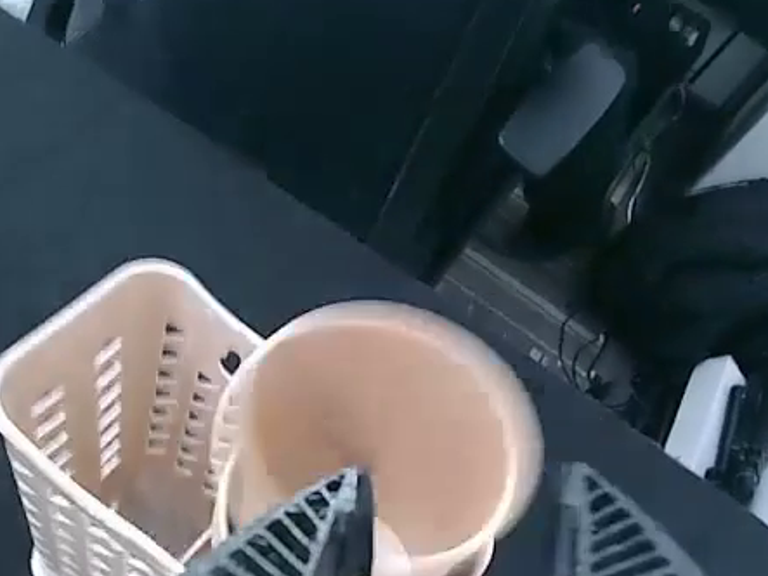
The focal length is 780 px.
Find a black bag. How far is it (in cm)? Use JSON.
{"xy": [758, 268], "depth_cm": 99.3}
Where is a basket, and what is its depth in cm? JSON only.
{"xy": [99, 403], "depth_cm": 29.4}
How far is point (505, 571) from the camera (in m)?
0.407
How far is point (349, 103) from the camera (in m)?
0.628
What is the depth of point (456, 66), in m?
0.568
